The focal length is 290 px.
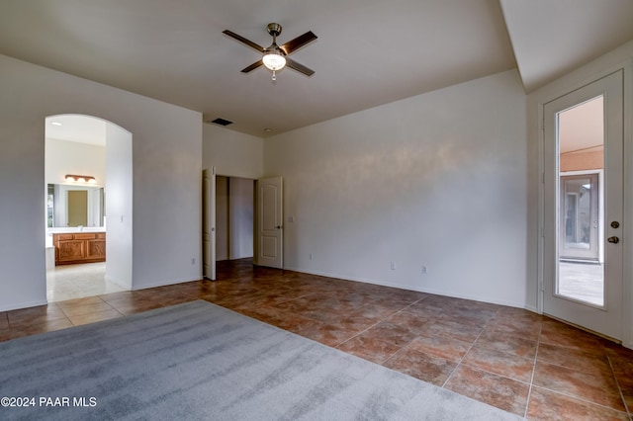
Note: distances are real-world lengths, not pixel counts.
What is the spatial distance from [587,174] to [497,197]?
40.0 inches

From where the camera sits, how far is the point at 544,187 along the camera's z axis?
11.9 ft

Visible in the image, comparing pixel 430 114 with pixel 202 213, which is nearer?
pixel 430 114

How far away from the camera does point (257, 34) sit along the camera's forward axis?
3.16m

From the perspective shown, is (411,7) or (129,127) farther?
(129,127)

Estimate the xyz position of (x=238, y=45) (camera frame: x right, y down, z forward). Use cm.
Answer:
(-89, -189, 333)

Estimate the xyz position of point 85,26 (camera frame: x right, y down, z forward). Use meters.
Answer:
(-2.39, -1.91, 3.01)

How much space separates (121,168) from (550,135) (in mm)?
6572

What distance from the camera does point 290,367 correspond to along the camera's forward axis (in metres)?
2.35

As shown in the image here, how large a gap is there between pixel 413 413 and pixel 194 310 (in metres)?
2.94

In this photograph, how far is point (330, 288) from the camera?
16.6 feet

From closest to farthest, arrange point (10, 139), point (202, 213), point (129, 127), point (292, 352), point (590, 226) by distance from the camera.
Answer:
point (292, 352)
point (590, 226)
point (10, 139)
point (129, 127)
point (202, 213)

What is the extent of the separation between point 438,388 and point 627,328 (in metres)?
2.12

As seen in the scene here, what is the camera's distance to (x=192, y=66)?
384 centimetres

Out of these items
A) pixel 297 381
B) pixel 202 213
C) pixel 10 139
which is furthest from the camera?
pixel 202 213

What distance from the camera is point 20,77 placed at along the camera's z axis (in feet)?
12.4

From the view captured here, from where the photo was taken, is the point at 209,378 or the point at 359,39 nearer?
the point at 209,378

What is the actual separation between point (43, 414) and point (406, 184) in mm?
4839

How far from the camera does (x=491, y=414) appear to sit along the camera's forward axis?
1804 mm

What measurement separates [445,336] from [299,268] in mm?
4042

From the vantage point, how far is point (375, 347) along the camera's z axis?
8.97 feet

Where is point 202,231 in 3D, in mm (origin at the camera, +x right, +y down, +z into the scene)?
(-2367, 441, 6023)

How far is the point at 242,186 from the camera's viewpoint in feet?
28.8
